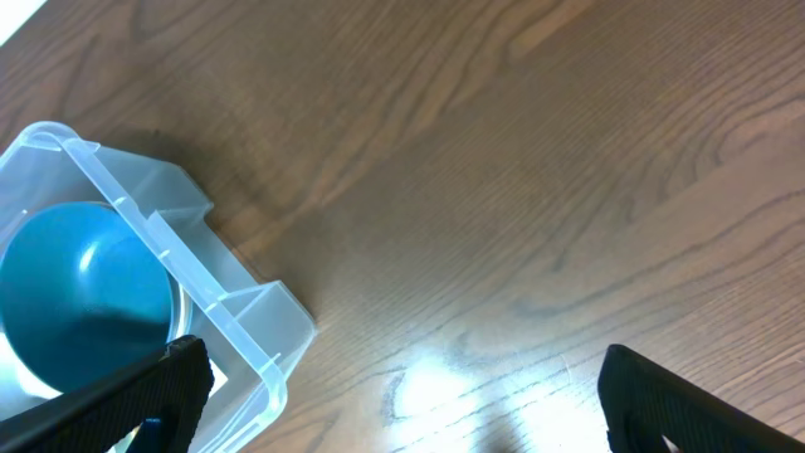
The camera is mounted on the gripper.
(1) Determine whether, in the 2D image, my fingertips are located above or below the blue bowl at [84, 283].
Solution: below
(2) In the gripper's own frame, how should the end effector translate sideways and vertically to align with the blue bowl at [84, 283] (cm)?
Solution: left: 31.6 centimeters, then down: 15.1 centimeters
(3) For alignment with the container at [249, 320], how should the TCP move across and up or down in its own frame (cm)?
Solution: left: 11.6 centimeters, then down: 12.6 centimeters
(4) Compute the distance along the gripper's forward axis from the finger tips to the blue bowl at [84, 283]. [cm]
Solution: approximately 27.0 centimeters
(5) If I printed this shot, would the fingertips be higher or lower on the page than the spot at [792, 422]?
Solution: higher
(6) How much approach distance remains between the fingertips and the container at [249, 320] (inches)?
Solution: approximately 7.2 inches
